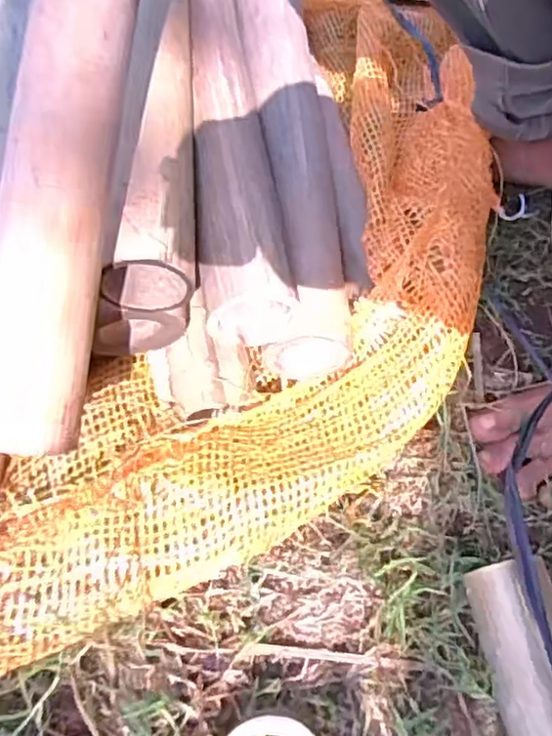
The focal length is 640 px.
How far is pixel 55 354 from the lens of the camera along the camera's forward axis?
12.81 inches

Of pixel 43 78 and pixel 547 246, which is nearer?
pixel 43 78

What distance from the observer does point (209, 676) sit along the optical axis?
0.429 metres

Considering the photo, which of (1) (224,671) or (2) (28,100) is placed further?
(1) (224,671)

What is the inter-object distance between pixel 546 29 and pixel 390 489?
33.9cm

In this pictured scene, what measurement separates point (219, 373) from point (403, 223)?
184mm

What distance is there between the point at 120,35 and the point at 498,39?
0.241 metres

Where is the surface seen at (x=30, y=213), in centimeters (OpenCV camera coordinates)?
(-11.6, -7.5, 31.2)

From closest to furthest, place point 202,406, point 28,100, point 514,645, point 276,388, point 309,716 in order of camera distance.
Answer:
point 28,100 < point 514,645 < point 309,716 < point 202,406 < point 276,388

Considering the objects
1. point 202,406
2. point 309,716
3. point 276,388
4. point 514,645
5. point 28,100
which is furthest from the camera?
point 276,388

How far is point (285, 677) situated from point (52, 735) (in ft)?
0.461

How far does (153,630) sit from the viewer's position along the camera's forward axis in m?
0.437

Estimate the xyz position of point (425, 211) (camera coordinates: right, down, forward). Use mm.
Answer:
(116, -122, 475)

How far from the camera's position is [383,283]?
475 millimetres

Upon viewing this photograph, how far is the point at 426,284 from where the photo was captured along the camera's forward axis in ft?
1.522

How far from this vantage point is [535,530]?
456mm

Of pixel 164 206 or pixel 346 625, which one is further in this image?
pixel 346 625

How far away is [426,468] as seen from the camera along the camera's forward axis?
0.483 metres

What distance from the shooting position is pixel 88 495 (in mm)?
450

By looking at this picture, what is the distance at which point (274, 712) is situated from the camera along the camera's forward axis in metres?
0.401

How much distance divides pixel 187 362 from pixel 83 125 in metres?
0.214

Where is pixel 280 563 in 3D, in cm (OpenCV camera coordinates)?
(0.6, 13.4, 46.0)

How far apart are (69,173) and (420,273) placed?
257 millimetres
